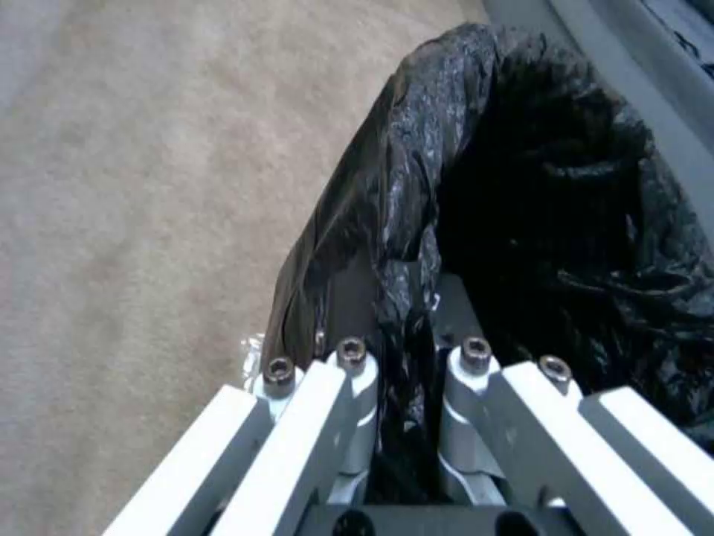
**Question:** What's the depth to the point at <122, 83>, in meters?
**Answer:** approx. 0.590 m

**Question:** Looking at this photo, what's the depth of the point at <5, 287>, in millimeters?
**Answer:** approx. 394 mm

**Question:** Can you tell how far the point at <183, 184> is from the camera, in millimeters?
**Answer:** approx. 541 mm

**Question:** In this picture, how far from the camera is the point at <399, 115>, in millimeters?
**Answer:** approx. 120 mm

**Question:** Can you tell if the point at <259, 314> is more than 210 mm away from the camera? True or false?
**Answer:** true

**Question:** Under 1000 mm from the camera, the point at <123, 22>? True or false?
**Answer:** true

